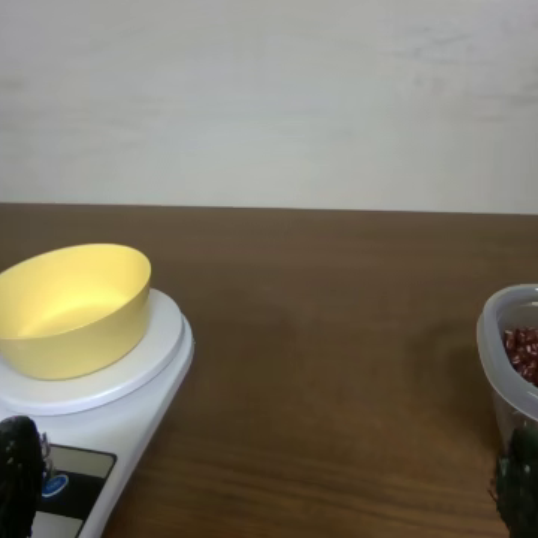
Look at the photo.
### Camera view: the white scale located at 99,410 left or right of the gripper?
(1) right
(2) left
2

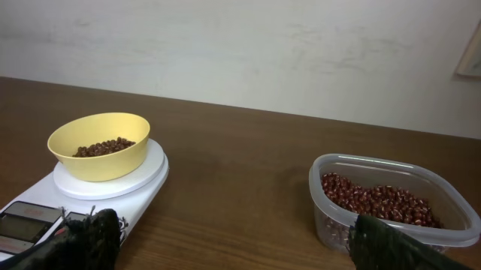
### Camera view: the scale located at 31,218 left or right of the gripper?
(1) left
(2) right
1

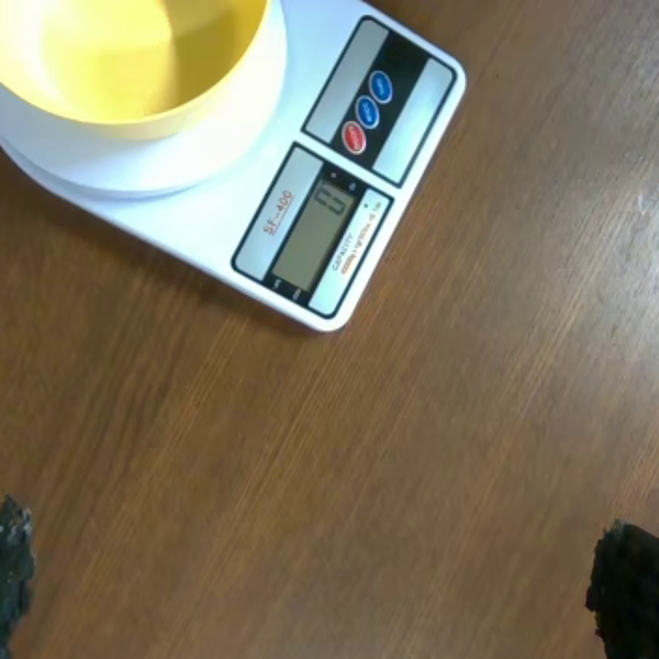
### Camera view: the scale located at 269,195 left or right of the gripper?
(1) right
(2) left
2

